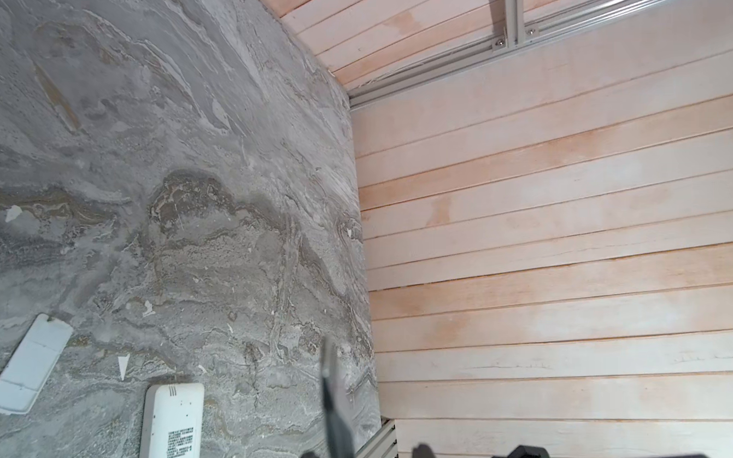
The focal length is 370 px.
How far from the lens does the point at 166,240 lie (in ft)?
1.19

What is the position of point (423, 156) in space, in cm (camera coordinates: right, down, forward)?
(13.1, -15.4, 86.4)

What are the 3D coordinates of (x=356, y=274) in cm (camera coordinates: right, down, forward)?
(-2.2, 9.0, 75.8)

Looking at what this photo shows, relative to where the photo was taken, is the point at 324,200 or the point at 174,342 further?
the point at 324,200

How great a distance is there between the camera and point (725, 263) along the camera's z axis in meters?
0.64

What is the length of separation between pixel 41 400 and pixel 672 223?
2.945ft

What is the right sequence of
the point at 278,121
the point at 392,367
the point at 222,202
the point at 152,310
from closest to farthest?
the point at 152,310
the point at 222,202
the point at 278,121
the point at 392,367

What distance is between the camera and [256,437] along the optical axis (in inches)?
16.65

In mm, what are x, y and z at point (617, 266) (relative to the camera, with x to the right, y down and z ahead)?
(477, 70, 696)

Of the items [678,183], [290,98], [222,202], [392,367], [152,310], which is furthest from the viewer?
[392,367]

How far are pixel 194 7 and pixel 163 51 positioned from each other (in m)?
0.09

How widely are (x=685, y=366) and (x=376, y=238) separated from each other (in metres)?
0.63

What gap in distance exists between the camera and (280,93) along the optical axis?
23.97 inches

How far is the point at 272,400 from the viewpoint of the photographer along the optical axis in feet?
1.51

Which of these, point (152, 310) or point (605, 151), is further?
point (605, 151)

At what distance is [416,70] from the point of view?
86.4cm

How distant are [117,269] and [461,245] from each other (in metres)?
0.65

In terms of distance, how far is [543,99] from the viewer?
0.78 meters

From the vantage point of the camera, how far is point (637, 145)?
2.314ft

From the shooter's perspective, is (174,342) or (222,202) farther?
(222,202)

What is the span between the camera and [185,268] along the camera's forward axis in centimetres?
37.7

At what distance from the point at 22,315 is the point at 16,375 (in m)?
0.04

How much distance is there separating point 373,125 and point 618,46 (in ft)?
1.68
